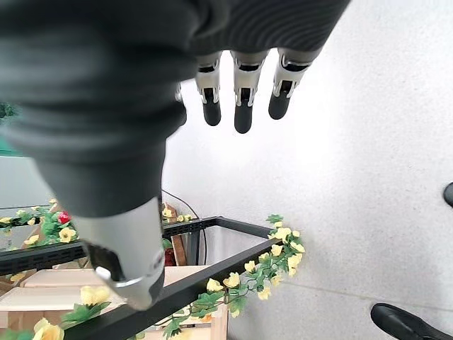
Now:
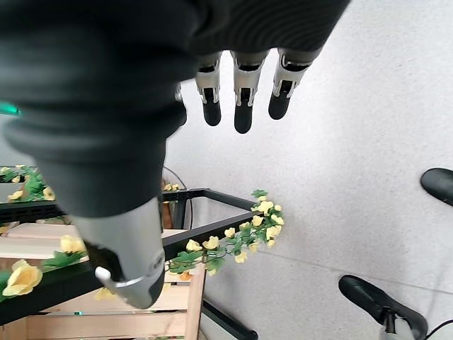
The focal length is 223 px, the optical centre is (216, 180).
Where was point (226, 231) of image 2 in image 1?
[245, 266]
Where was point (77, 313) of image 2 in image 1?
out of view
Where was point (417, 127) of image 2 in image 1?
[431, 141]
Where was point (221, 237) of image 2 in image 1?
[241, 272]
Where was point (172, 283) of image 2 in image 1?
[191, 325]
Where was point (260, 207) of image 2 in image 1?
[277, 234]
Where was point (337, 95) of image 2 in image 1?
[343, 116]
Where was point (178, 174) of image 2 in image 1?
[190, 204]
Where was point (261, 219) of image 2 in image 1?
[280, 247]
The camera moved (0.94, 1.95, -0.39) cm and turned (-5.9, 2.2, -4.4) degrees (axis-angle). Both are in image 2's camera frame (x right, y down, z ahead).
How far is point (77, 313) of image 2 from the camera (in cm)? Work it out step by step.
Match in image 1: out of view, so can't triangulate
Depth by eye ≈ 46.3 cm
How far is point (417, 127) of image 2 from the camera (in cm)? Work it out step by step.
Match in image 1: (431, 141)
Lens distortion: small
Without the rotation = (431, 141) rotated by (5.9, -2.2, 4.4) degrees = (422, 135)
Parallax in y = 135 − 127 = 8 px, too small to triangulate
Depth by eye ≈ 53.1 cm
